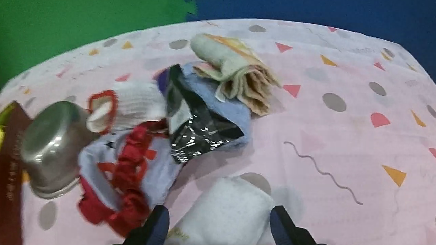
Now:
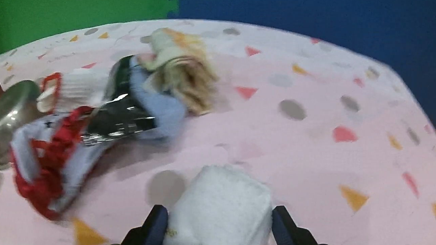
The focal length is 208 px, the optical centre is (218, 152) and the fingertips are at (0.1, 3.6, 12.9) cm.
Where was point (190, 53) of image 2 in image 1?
[252, 60]
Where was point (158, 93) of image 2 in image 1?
[227, 101]
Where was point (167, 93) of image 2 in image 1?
[234, 99]
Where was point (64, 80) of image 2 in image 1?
[119, 97]
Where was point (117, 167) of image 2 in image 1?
[196, 177]
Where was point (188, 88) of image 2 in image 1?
[252, 93]
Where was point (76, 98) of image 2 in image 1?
[133, 113]
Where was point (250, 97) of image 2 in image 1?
[297, 94]
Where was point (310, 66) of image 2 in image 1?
[336, 56]
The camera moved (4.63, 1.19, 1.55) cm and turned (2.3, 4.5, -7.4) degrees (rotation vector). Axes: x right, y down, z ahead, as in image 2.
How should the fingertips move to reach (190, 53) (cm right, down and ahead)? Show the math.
Match in image 1: (252, 60)
Lens distortion: too large to triangulate
Depth by eye ~ 14.4 cm
Right of the camera ~ -2.2 cm
Down from the camera ~ -7.6 cm
From the fingertips = (right, down, depth) - fingertips = (-2.2, -7.6, 14.4) - (0.1, 3.6, 12.9) = (-2.3, -11.2, 1.5) cm
If I closed now, would that point be between the fingertips? no
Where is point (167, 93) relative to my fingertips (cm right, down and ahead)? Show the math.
Match in image 1: (234, 99)
Lens distortion: small
With the camera's turn undone = (234, 99) rotated by (-2.3, -4.5, 7.4) degrees = (224, 109)
Shift in x = 224 - 167 = 57 px
Pixels from centre = 224 - 218 = 6 px
Depth = (focal length * move right - pixels from centre * move ahead) / shift = (208 * 4.63 - 6 * 1.55) / 57 = (963.04 - 9.3) / 57 = 953.74 / 57 = 16.7 cm
Right of the camera ~ -4.3 cm
Down from the camera ~ -5.0 cm
From the fingertips = (right, down, depth) - fingertips = (-4.3, -5.0, 16.7) - (0.1, 3.6, 12.9) = (-4.4, -8.6, 3.8) cm
If I closed now, would that point be between the fingertips? no
